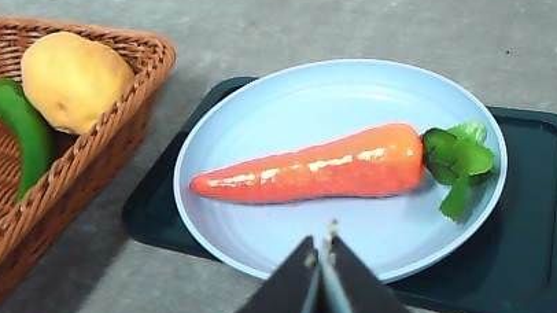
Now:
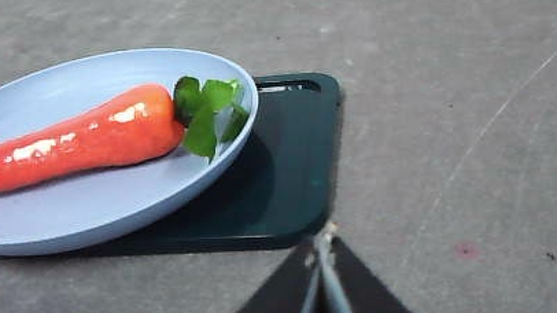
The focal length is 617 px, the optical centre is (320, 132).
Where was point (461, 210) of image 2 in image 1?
out of view
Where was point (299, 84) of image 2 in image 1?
[539, 126]
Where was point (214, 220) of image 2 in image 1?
[456, 281]
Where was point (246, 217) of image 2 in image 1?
[488, 286]
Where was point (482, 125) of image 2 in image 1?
out of view
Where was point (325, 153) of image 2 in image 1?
out of view
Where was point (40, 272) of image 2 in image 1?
hidden
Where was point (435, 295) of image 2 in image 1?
out of view
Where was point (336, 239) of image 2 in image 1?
on the gripper
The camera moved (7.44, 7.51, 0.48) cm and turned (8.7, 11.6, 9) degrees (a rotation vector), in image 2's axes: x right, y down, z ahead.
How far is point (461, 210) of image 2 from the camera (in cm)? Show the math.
In image 1: out of view, so can't triangulate
Depth ~ 30.6 cm
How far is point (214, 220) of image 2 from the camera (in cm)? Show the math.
In image 1: (456, 281)
Lens distortion: small
Corrected for the turn = (456, 281) rotated by (-8.7, -11.6, -9) degrees = (362, 365)
Shift in x = 362 - 214 = 148 px
Pixels from centre = 362 - 320 = 42 px
Depth = (focal length * move right - pixels from centre * move ahead) / shift = (617 * 7.44 - 42 * 0.48) / 148 = (4590.48 - 20.16) / 148 = 4570.32 / 148 = 30.9 cm
